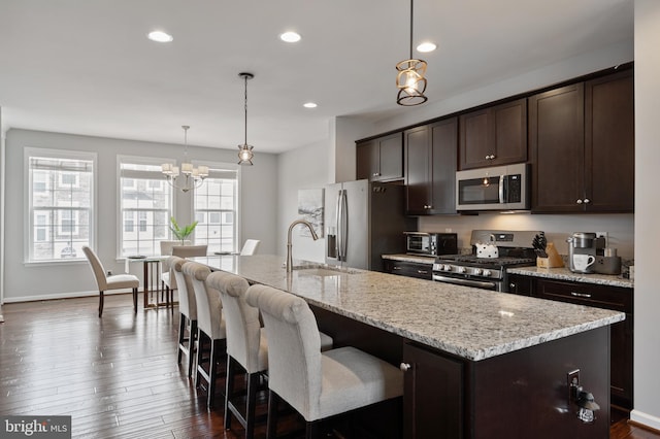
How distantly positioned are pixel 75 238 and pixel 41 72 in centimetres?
362

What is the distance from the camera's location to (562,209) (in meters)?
3.33

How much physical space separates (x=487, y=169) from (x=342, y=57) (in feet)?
5.62

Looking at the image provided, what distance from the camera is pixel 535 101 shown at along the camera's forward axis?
3537mm

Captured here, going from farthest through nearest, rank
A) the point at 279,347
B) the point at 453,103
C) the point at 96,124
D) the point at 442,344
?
the point at 96,124 > the point at 453,103 > the point at 279,347 > the point at 442,344

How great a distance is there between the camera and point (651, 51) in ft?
8.36

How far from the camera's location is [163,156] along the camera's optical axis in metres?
7.41

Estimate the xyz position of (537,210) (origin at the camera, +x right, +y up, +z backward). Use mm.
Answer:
(1787, 75, -3518)

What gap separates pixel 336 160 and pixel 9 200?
5.06m

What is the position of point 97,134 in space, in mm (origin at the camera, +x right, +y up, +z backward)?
(-3792, 1387, -6672)

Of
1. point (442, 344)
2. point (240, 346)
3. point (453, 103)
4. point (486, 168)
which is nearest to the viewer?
point (442, 344)

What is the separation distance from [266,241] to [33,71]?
524 cm

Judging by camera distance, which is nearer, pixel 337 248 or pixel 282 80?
pixel 282 80

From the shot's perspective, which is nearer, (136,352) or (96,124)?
(136,352)

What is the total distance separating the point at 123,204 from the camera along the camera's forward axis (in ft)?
23.3

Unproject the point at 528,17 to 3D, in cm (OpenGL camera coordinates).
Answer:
(137, 140, -283)

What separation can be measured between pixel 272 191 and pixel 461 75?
5.30 m

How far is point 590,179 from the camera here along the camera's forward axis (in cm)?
313

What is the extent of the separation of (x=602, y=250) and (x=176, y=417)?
3.32 meters

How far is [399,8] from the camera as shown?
2723mm

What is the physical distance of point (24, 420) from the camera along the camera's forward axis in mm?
2572

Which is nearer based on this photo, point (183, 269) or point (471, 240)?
point (183, 269)

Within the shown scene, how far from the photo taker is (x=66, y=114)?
17.9 feet
